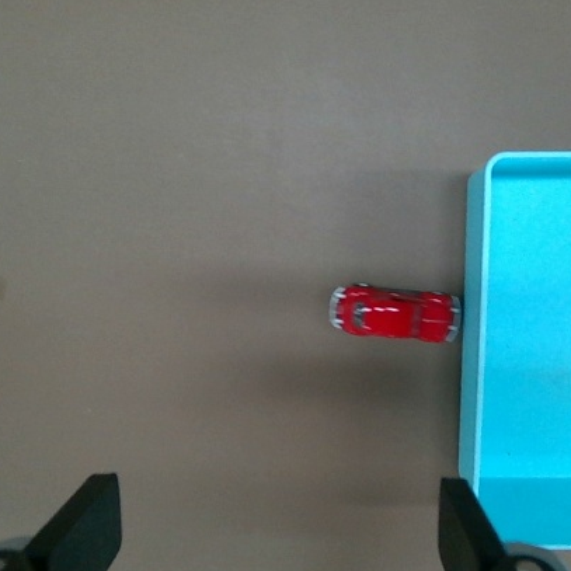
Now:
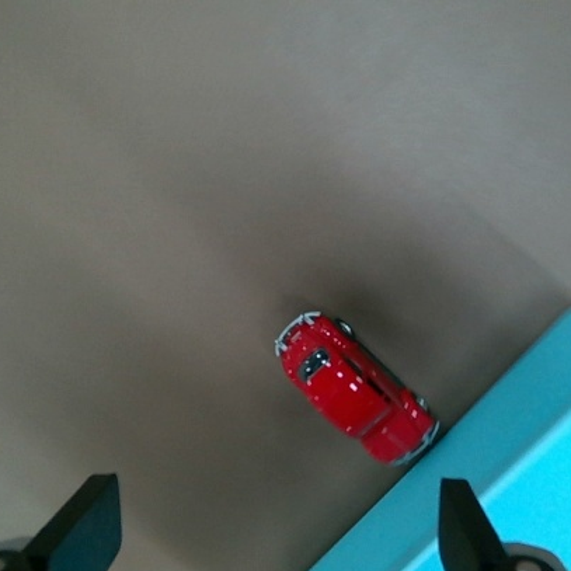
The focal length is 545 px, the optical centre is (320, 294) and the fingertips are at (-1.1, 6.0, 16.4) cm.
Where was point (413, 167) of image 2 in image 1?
[327, 175]
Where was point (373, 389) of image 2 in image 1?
[402, 301]
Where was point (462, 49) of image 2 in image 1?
[303, 102]
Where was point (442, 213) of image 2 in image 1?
[361, 186]
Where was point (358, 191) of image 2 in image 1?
[309, 210]
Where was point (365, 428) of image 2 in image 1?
[414, 327]
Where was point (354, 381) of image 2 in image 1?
[389, 305]
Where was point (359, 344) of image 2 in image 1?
[376, 288]
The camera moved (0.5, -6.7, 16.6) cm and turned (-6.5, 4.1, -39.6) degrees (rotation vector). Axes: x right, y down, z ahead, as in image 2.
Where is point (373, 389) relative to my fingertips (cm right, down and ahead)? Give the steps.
Same point in image 1: (402, 301)
Lens distortion: small
Without the rotation = (402, 301) rotated by (6.5, -4.1, 39.6) degrees = (363, 281)
Shift in y = 281 − 389 = -108 px
Pixels from centre = 281 − 294 = -13 px
Depth = (focal length × move down − pixels from centre × move ahead) / shift = (545 × (-6.7) − (-13) × 16.6) / (-108) = (-3651.5 − (-215.8)) / (-108) = -3435.7 / (-108) = 31.8 cm
Right of the camera = (x − centre x) × depth / focal length = (373 − 320) × 31.8 / 545 = 3.1 cm
Down from the camera = (y − centre y) × depth / focal length = (389 − 294) × 31.8 / 545 = 5.5 cm
Offset = (right, down, depth) − fingertips = (3.1, 5.5, 31.8) − (-1.1, 6.0, 16.4) = (4.2, -0.5, 15.4) cm
Between the fingers? no
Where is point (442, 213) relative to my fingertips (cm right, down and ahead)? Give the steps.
Same point in image 1: (361, 186)
Lens distortion: small
Without the rotation = (361, 186) rotated by (6.5, -4.1, 39.6) degrees = (407, 165)
Shift in y = 165 − 213 = -48 px
Pixels from centre = 165 − 294 = -129 px
Depth = (focal length × move down − pixels from centre × move ahead) / shift = (545 × (-6.7) − (-129) × 16.6) / (-48) = (-3651.5 − (-2141.4)) / (-48) = -1510.1 / (-48) = 31.5 cm
Right of the camera = (x − centre x) × depth / focal length = (442 − 320) × 31.5 / 545 = 7.1 cm
Down from the camera = (y − centre y) × depth / focal length = (213 − 294) × 31.5 / 545 = -4.7 cm
Offset = (right, down, depth) − fingertips = (7.1, -4.7, 31.5) − (-1.1, 6.0, 16.4) = (8.2, -10.7, 15.1) cm
Between the fingers? no
